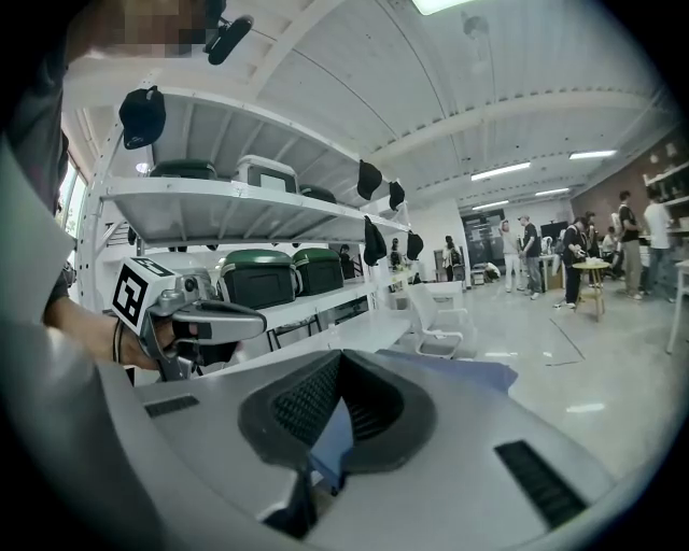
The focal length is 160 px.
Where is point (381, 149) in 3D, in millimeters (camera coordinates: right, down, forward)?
(570, -1895, 2104)

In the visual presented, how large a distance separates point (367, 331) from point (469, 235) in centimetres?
536.9

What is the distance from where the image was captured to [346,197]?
1.576 m

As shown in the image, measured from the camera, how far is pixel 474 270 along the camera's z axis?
4484 mm

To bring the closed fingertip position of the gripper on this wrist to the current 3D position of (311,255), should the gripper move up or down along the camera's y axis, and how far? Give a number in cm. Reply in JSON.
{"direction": "up", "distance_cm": 14.9}

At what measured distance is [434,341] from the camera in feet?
3.966

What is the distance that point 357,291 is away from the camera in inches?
32.80

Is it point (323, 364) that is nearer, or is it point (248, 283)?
point (323, 364)

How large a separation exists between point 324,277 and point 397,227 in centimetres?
84.5

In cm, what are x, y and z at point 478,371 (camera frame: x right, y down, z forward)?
(53.7, 39.4, 48.5)

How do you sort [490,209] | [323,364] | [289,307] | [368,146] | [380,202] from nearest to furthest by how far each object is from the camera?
[323,364]
[289,307]
[380,202]
[368,146]
[490,209]

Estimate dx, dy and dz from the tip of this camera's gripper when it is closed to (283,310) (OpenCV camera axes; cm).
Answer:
(-19.9, 7.3, 42.5)

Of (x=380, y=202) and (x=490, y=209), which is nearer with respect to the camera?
(x=380, y=202)

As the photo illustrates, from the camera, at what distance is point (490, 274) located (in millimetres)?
4190

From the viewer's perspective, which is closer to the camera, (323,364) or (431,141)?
(323,364)

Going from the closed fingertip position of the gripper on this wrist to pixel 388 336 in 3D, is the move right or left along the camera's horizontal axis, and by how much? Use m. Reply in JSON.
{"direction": "right", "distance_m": 0.326}

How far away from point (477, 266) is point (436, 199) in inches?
99.56

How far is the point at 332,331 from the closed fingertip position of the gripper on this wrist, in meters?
0.745

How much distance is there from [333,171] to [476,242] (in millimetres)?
5480

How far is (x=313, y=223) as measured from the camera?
1.018m

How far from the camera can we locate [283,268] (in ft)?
2.290

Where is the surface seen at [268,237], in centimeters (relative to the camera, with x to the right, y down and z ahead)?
(-55.1, -26.5, 111.8)

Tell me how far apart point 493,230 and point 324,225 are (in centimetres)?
587.9

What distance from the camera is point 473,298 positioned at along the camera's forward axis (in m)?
3.478

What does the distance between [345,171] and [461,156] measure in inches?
112.20

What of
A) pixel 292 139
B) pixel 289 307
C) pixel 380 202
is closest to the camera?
pixel 289 307

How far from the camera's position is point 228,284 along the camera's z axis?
553 mm
